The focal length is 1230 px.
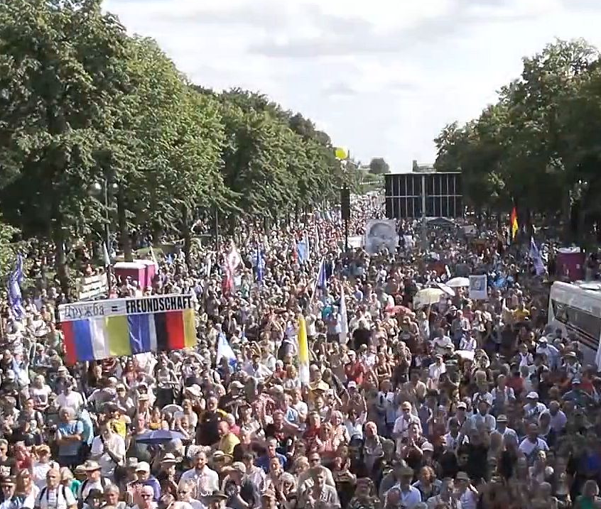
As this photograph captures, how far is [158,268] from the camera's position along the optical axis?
45.2 m

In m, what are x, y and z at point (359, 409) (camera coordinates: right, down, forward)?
(0.75, 1.97, 15.61)

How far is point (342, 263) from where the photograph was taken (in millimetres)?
47637

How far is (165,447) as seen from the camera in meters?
13.3

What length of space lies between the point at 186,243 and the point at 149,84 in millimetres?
11355

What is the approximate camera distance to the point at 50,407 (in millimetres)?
16110

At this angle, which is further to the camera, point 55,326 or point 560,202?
point 560,202

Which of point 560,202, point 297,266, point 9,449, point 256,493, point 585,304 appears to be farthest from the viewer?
point 560,202

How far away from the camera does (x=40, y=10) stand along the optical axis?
3591cm

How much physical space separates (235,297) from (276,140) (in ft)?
152

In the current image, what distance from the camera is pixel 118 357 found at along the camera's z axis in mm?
18736

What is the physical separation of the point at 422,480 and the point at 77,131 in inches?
1023

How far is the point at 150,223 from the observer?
51.1 m

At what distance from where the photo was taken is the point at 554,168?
168 ft

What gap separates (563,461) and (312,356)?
951cm

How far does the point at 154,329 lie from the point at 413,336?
7.35m

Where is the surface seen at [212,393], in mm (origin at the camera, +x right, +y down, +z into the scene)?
(-1166, 1850, 16350)

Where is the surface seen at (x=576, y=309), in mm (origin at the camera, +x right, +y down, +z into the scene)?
(5742, 1152, 25487)

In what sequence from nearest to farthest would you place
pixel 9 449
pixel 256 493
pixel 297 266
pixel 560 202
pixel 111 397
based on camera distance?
pixel 256 493, pixel 9 449, pixel 111 397, pixel 297 266, pixel 560 202

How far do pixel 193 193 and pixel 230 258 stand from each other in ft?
55.6

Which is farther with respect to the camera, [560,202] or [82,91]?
[560,202]

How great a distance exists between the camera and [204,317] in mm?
27043

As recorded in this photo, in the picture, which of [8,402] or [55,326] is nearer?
[8,402]
